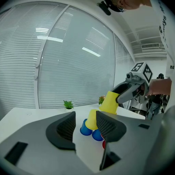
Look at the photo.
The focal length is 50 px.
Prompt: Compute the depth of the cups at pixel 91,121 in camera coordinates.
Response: Looks like 198 mm.

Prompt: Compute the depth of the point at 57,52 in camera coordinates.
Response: Looks like 380 mm.

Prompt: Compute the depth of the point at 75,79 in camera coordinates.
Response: Looks like 513 mm.

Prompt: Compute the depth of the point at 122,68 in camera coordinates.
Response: Looks like 1032 mm.

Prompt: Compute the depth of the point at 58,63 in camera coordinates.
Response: Looks like 402 mm.

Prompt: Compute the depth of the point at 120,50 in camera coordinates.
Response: Looks like 930 mm.

